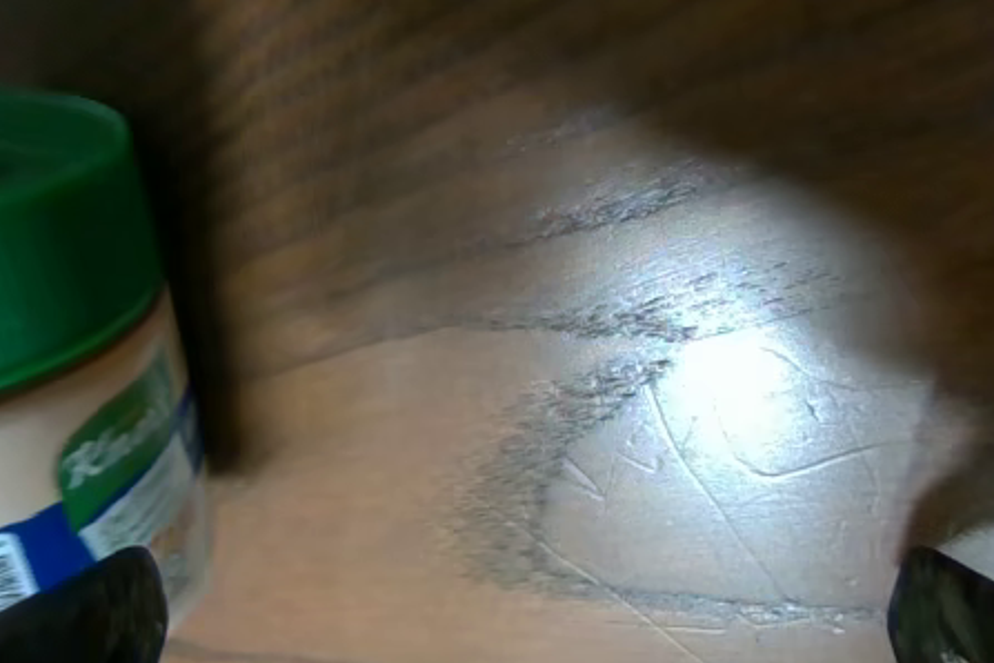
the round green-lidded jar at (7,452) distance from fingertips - 6.6 cm
